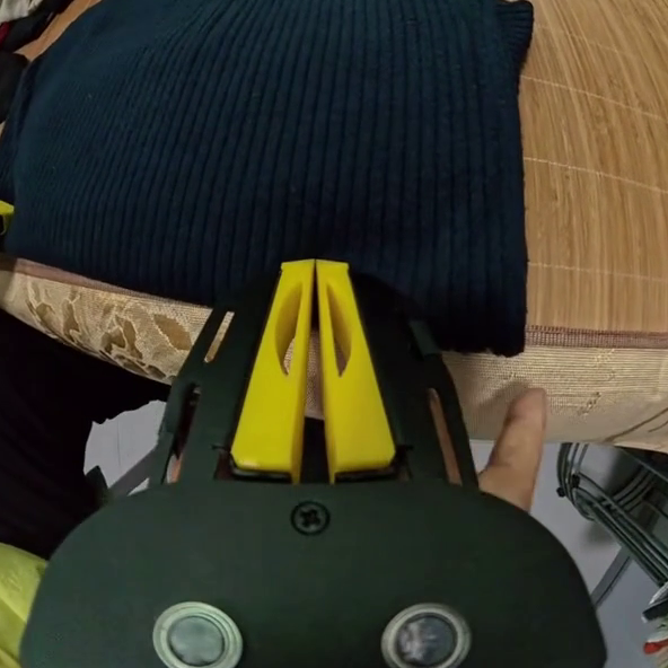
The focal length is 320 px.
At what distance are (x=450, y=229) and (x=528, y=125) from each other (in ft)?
0.392

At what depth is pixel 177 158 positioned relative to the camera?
170 millimetres

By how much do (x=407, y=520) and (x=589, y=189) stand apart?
9.46 inches

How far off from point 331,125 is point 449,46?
0.332 ft

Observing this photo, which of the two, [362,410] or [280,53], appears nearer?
[362,410]

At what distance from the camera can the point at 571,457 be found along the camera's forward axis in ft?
2.336

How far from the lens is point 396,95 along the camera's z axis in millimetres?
151

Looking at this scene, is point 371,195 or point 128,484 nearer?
point 371,195

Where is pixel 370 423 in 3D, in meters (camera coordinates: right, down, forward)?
(0.008, 0.021, 0.072)

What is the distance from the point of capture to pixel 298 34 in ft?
0.519

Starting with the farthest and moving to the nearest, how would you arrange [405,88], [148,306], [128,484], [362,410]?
[128,484]
[148,306]
[405,88]
[362,410]

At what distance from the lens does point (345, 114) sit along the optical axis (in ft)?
0.521

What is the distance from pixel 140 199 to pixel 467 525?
0.765ft

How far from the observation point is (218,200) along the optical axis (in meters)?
0.169

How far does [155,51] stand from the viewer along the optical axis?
0.551 ft

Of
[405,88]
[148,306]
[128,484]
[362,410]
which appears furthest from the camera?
[128,484]

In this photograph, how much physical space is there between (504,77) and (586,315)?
158 millimetres

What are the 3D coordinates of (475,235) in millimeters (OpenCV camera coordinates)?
(74, -48, 148)

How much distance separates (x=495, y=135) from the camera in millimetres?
139

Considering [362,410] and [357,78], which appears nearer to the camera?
[362,410]

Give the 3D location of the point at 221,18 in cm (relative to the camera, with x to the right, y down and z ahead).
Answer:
(-9.1, -25.7, 16.4)

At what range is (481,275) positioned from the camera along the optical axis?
0.148 metres

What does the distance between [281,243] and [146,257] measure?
9.4 centimetres
